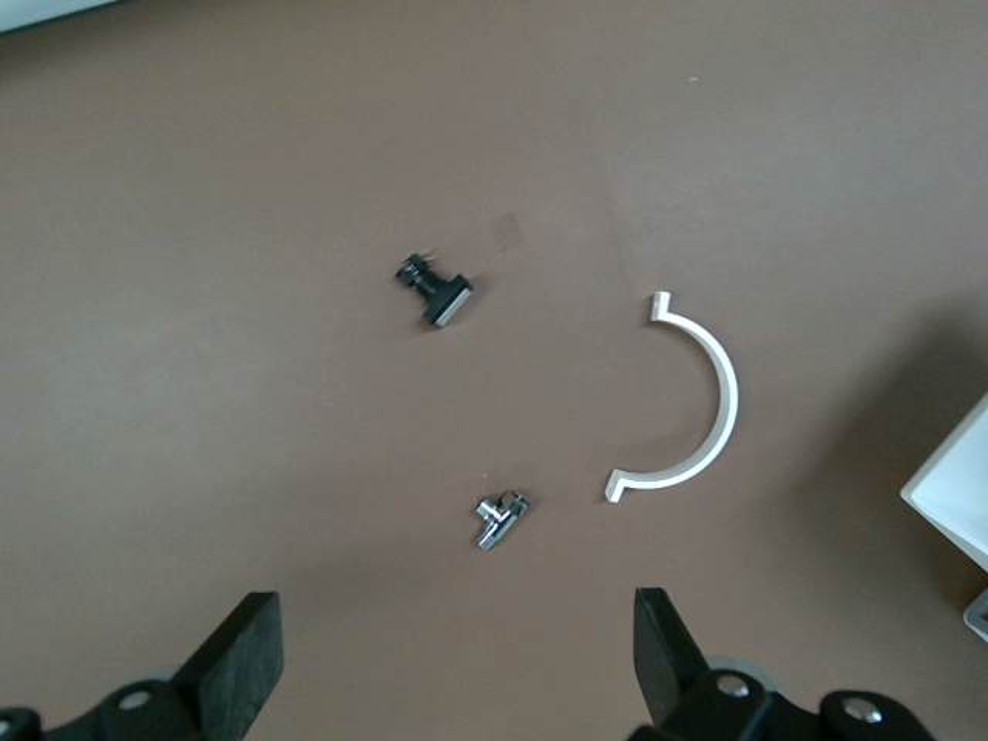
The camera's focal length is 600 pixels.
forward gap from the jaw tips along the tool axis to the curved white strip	0.375 meters
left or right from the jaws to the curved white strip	right
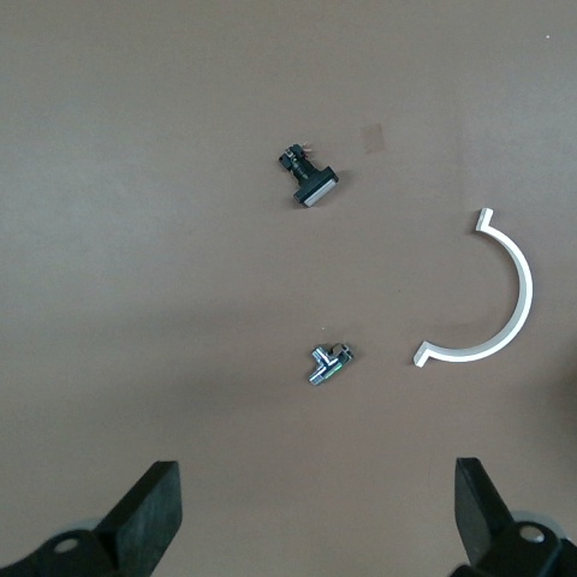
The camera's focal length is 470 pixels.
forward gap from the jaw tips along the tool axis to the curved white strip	0.373 meters
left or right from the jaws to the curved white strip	right
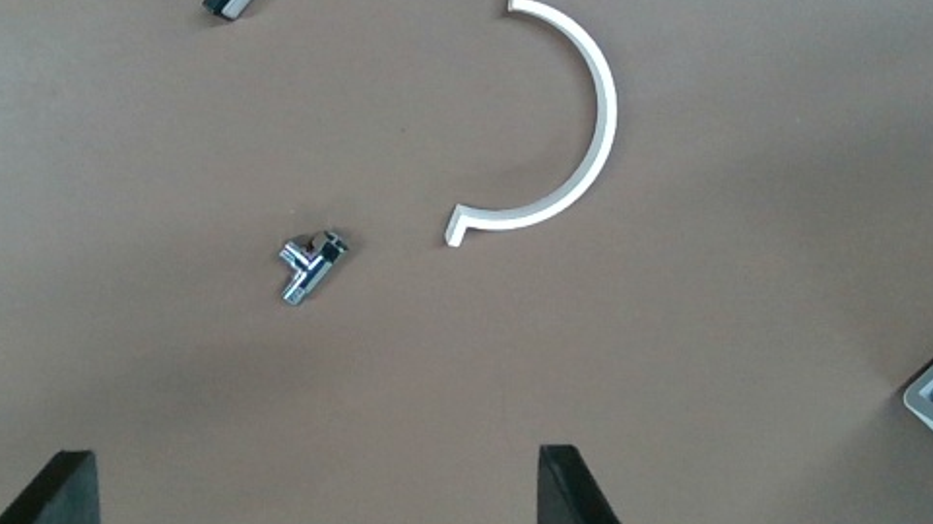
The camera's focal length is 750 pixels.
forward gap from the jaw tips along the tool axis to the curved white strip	0.366 meters
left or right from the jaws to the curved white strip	right
